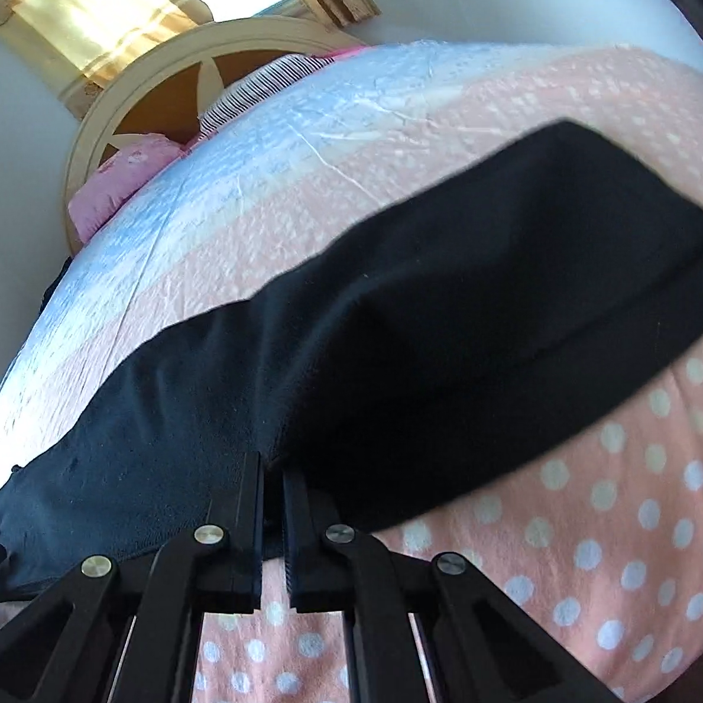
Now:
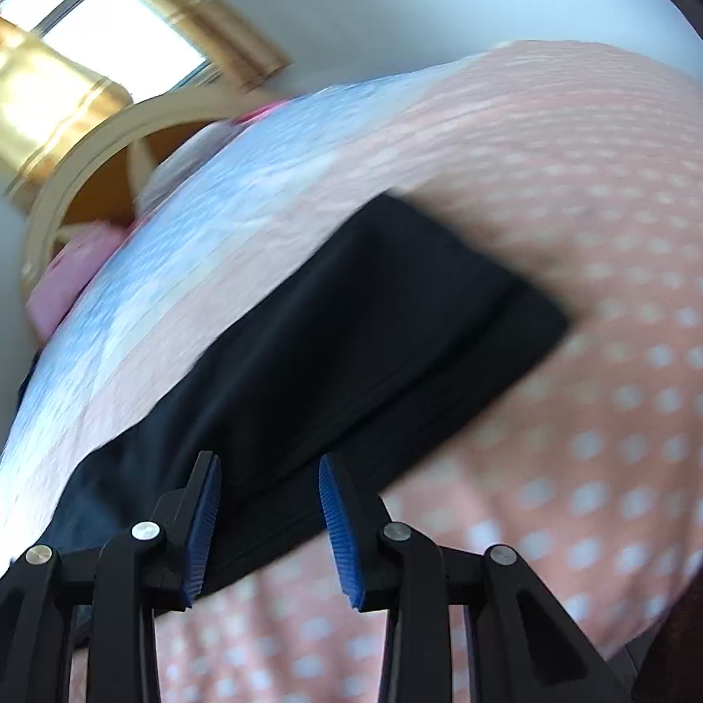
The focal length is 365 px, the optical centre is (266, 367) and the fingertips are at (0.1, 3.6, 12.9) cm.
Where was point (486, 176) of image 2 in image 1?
[652, 142]
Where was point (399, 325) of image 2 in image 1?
[609, 248]
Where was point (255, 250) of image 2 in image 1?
[375, 156]
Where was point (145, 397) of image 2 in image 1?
[227, 286]
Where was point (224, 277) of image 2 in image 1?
[336, 175]
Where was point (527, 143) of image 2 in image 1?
[681, 130]
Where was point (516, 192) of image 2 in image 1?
[683, 166]
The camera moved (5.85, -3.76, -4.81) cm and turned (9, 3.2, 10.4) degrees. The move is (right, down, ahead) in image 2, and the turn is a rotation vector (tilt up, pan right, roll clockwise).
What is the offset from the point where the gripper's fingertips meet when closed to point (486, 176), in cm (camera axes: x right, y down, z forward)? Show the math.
Match in image 1: (652, 142)
Lens distortion: too large to triangulate
Depth ≈ 15.5 cm
Right of the camera ≈ 12.2 cm
Down from the camera ≈ -10.7 cm
From the fingertips = (right, down, depth) - fingertips = (12.2, -10.7, 15.5) - (0.1, 3.6, 12.9) = (12.1, -14.3, 2.6) cm
Is that point where the fingertips would close? no
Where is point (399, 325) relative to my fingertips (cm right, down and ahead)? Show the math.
Match in image 1: (609, 248)
Lens distortion: too large to triangulate
Depth ≈ 14.9 cm
Right of the camera ≈ 5.7 cm
Down from the camera ≈ -1.8 cm
From the fingertips = (right, down, depth) - fingertips = (5.7, -1.8, 14.9) - (0.1, 3.6, 12.9) = (5.6, -5.4, 2.0) cm
Is that point where the fingertips would close? no
